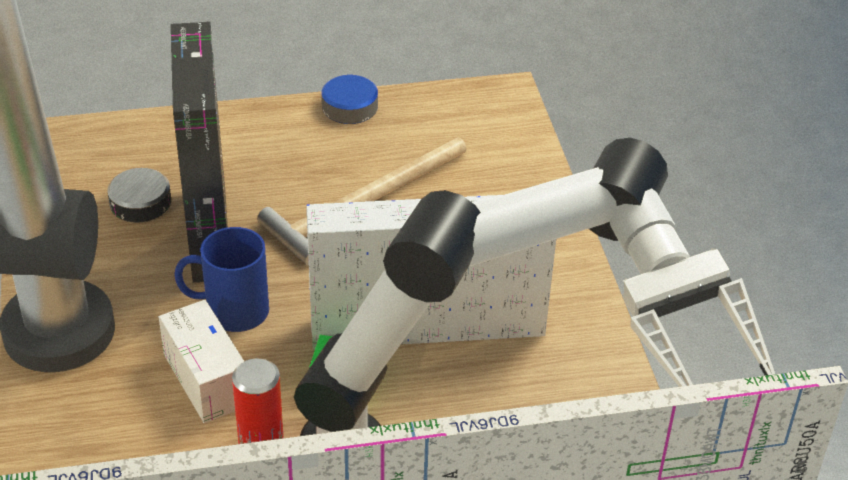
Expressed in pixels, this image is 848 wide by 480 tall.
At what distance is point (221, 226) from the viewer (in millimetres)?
1881

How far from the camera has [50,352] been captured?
1797mm

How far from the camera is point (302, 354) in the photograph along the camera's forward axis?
1852mm

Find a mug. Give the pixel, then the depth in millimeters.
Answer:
[231,288], 1825 millimeters

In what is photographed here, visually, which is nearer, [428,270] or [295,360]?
[428,270]

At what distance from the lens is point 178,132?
177.0 cm

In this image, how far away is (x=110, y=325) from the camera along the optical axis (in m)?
1.844

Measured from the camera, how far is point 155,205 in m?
2.011

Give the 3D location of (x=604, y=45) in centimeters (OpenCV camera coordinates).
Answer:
(43.5, -46.8, 354.1)

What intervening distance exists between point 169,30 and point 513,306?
1.942 metres

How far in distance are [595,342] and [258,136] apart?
0.617 meters

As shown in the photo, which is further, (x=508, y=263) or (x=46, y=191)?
(x=508, y=263)

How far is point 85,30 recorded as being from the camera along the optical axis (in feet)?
11.600

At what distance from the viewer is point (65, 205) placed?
1707 millimetres

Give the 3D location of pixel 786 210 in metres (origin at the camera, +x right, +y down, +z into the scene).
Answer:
(0.767, -0.062, 3.112)

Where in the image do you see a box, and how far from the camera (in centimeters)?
(201, 358), 174.7 centimeters

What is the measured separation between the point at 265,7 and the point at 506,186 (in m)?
1.683

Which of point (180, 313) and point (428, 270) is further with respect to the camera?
point (180, 313)

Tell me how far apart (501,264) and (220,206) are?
365mm
